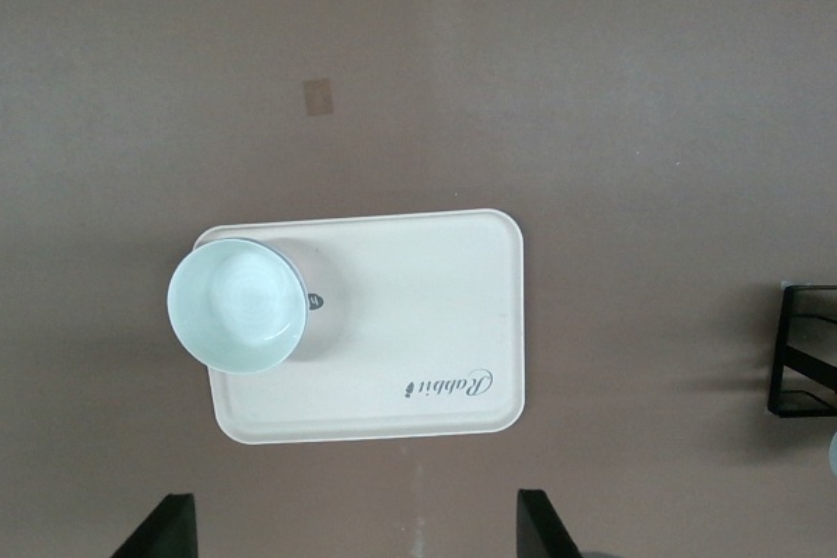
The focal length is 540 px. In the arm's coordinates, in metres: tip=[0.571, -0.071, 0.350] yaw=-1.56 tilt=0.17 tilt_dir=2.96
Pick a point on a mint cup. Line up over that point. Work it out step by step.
Mint cup: at (238, 298)
Where the gripper would land: (394, 267)
Offset right in the picture ≈ -0.142 m
Offset up in the picture ≈ -0.022 m
Picture right, in the arm's axes = (cos(yaw), sin(yaw)) = (cos(-1.56), sin(-1.56)) = (0.011, -1.000)
Picture up, in the arm's axes = (-sin(yaw), cos(yaw)) = (1.000, 0.011)
Move = offset right * picture right + offset up * picture up = -0.142 * (0.011, -1.000) + (-0.022) * (1.000, 0.011) = (-0.024, 0.142) m
Goal = tip + move = (0.571, -0.071) + (-0.024, 0.142) = (0.547, 0.071) m
Length of the move = sqrt((-0.024)^2 + 0.142^2) = 0.144 m
Already lined up (within 0.02 m)? 0.144 >= 0.02, so no
